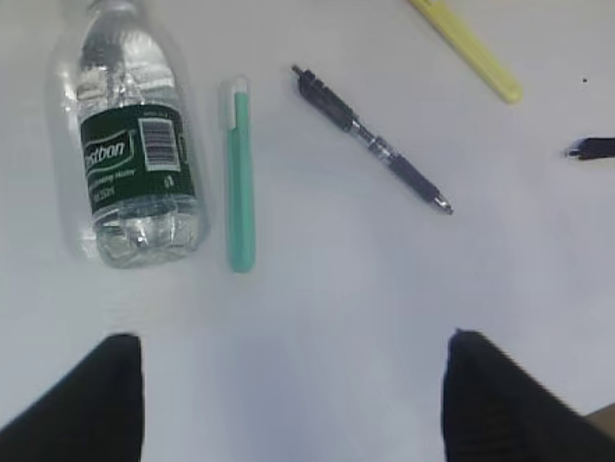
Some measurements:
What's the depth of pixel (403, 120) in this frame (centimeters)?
48.1 centimeters
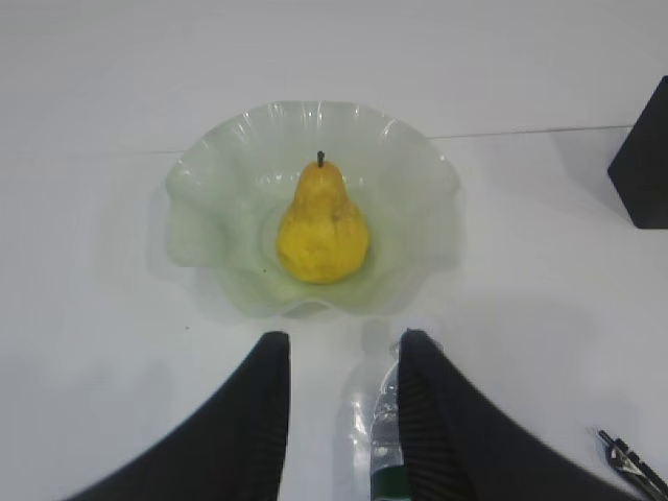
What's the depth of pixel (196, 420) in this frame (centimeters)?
8.1 centimeters
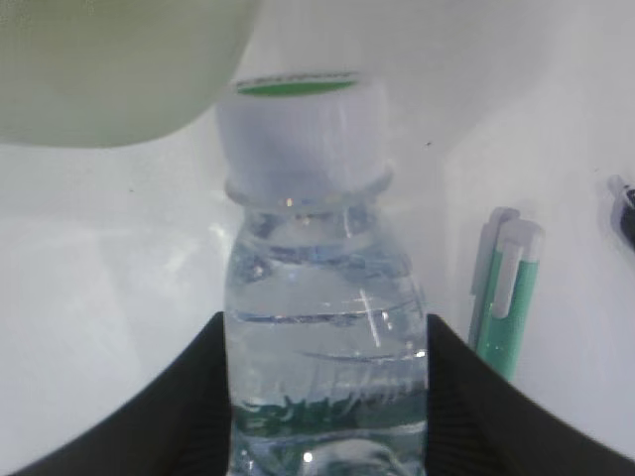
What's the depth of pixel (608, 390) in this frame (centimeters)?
22.3 centimeters
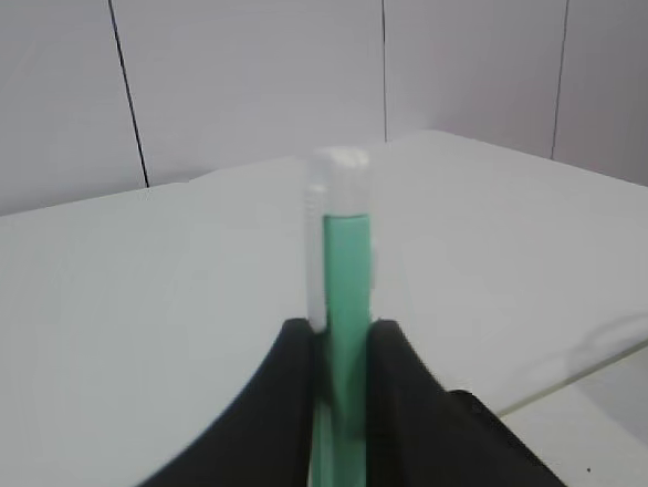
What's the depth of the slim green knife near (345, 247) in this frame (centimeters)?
11.3 centimeters
